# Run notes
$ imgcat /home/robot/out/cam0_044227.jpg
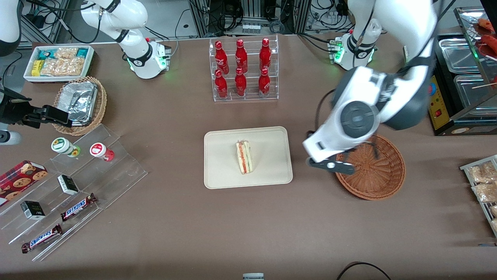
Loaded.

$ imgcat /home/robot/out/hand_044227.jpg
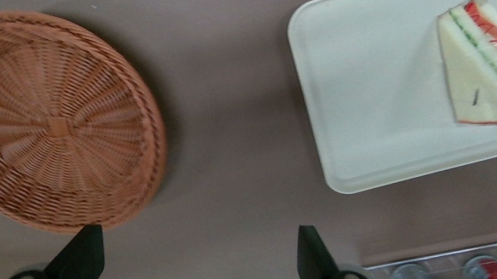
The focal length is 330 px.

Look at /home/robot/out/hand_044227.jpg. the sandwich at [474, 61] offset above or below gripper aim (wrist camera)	up: 88 mm
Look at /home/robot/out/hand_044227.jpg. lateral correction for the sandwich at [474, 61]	right: 279 mm
